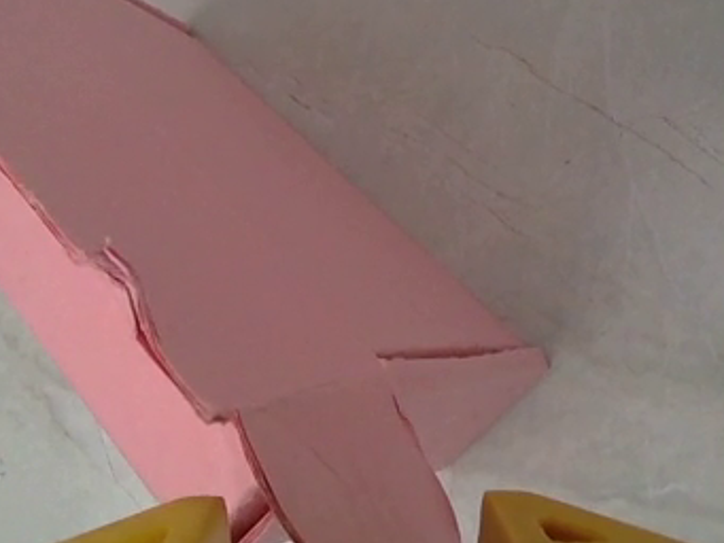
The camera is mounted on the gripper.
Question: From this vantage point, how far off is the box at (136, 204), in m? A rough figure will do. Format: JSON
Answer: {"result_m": 0.11}

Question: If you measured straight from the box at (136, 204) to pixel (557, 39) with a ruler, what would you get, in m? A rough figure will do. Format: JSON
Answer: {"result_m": 0.14}

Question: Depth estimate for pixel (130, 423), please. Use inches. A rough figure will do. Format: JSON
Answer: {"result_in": 5}

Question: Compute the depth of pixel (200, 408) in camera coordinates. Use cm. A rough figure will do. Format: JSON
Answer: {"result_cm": 8}

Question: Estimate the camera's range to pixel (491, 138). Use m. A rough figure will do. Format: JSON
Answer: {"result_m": 0.22}

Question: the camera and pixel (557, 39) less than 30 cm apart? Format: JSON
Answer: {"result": true}

